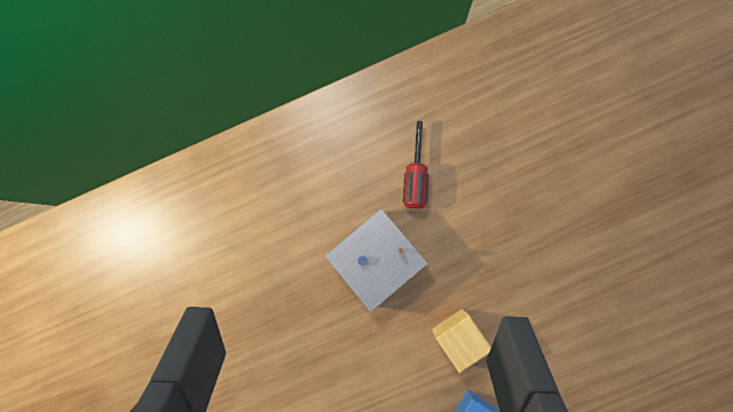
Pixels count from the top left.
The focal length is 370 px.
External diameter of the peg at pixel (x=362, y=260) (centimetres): 0.9
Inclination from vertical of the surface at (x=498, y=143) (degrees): 90
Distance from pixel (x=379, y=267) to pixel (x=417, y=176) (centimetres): 10.2
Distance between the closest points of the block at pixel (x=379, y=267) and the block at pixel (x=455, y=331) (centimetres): 5.9
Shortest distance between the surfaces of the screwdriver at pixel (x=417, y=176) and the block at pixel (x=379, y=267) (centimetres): 2.2
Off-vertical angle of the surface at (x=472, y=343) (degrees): 90
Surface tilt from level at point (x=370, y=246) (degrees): 0
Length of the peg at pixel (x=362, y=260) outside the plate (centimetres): 0.8
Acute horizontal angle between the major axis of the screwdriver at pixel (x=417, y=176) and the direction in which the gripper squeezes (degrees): 88
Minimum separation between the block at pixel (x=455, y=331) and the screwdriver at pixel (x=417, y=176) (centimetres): 11.4
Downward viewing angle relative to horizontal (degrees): 83
